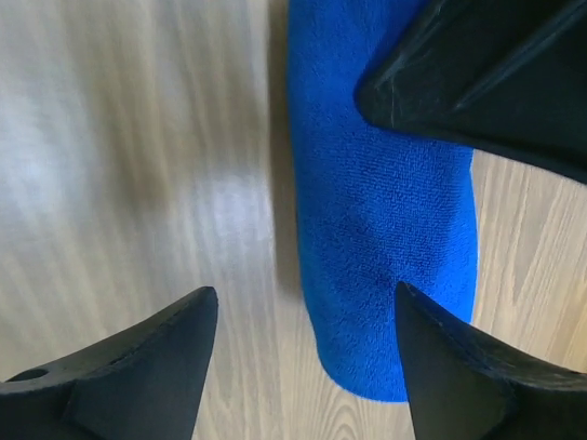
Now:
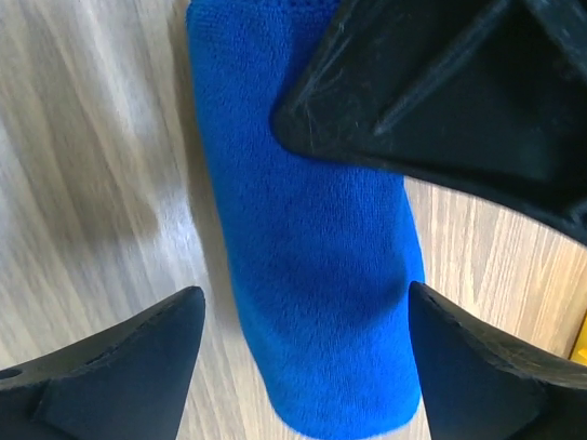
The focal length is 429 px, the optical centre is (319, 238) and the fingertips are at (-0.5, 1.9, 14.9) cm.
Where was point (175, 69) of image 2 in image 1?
[270, 42]
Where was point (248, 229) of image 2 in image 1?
[324, 191]
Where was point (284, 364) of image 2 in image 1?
[340, 321]
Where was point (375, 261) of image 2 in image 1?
[438, 230]
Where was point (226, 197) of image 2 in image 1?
[306, 160]
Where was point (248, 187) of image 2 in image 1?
[329, 152]
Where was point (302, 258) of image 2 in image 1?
[371, 221]
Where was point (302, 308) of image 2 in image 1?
[364, 268]
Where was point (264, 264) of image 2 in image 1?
[334, 224]
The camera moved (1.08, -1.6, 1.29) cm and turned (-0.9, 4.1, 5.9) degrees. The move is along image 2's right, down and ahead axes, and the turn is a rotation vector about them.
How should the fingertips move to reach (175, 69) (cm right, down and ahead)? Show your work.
Same point in image 1: (270, 42)
Lens distortion: small
Corrected for the turn = (270, 42) rotated by (0.9, -4.1, -5.9) degrees = (217, 39)
Parallax in x = 217 − 175 = 42 px
Pixels from centre = 217 − 319 = -102 px
Depth = (focal length × move right − pixels from centre × move ahead) / parallax = (429 × 1.08 − (-102) × 1.29) / 42 = (463.32 − (-131.58)) / 42 = 594.9 / 42 = 14.2 cm
Right of the camera = (x − centre x) × depth / focal length = (175 − 319) × 14.2 / 429 = -4.8 cm
Down from the camera = (y − centre y) × depth / focal length = (69 − 238) × 14.2 / 429 = -5.6 cm
From the fingertips = (right, down, depth) − fingertips = (-4.8, -5.6, 14.2) − (-0.5, 1.9, 14.9) = (-4.3, -7.5, -0.7) cm
Between the fingers? no
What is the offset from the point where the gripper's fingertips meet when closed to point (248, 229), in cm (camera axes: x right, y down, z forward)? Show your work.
Same point in image 1: (324, 191)
Lens distortion: small
Corrected for the turn = (324, 191) rotated by (0.9, -4.1, -5.9) degrees = (288, 185)
Parallax in y = 185 − 229 = -44 px
Pixels from centre = 185 − 238 = -53 px
Depth = (focal length × move down − pixels from centre × move ahead) / parallax = (429 × (-1.6) − (-53) × 1.29) / (-44) = (-686.4 − (-68.37)) / (-44) = -618.03 / (-44) = 14.0 cm
Right of the camera = (x − centre x) × depth / focal length = (248 − 319) × 14.0 / 429 = -2.3 cm
Down from the camera = (y − centre y) × depth / focal length = (229 − 238) × 14.0 / 429 = -0.3 cm
From the fingertips = (right, down, depth) − fingertips = (-2.3, -0.3, 14.0) − (-0.5, 1.9, 14.9) = (-1.8, -2.2, -0.9) cm
Between the fingers? no
